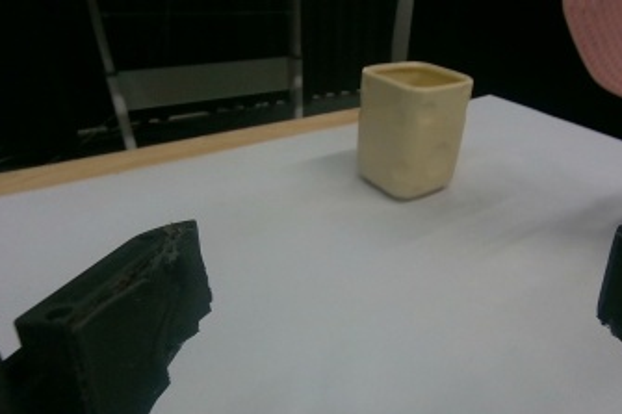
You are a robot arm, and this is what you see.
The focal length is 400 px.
If I add a logo on one half, which half makes it overlap the cream square cup, left or right?

right

Which side should I shove the cream square cup from, left or right, so it slides out of the frame across the closer side edge?

left

